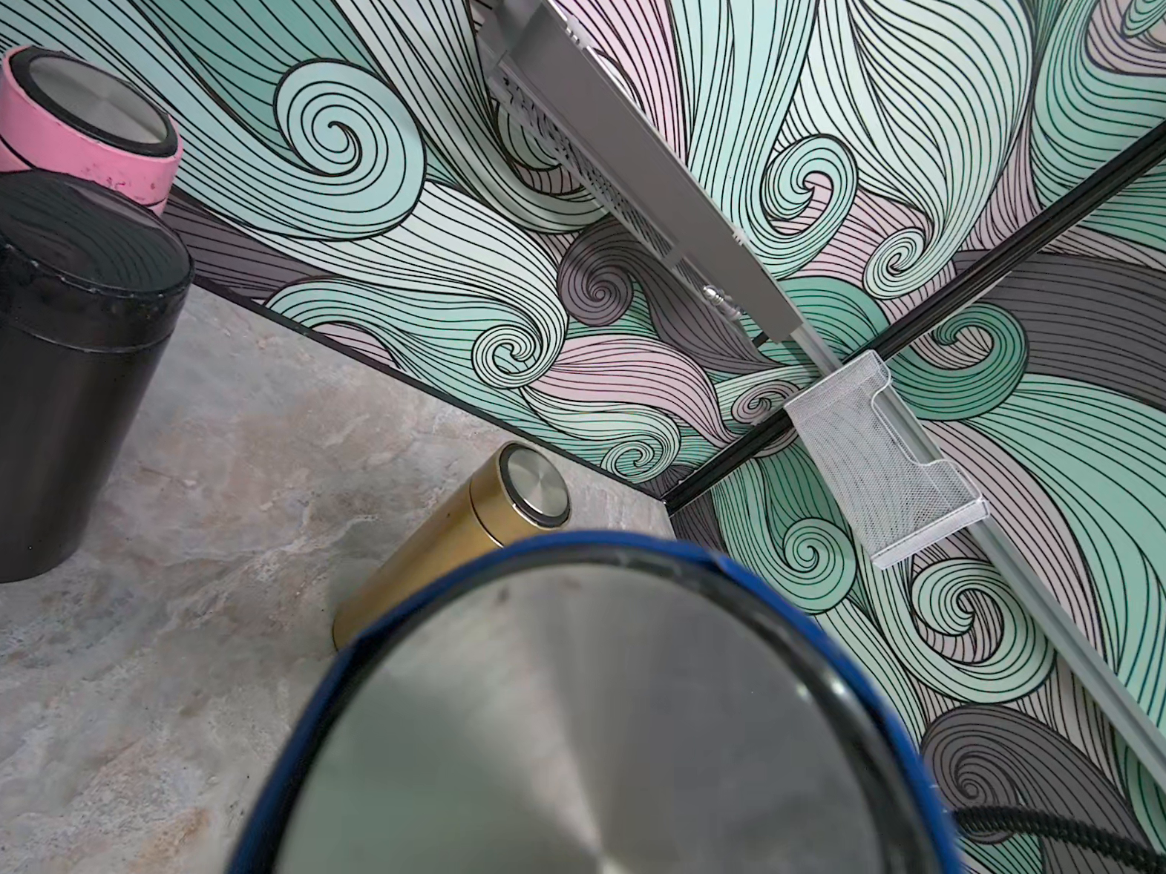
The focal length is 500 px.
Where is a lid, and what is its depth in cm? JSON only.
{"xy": [76, 260], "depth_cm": 18.8}
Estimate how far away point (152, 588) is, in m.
0.336
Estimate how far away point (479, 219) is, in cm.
56.7
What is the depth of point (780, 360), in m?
0.843
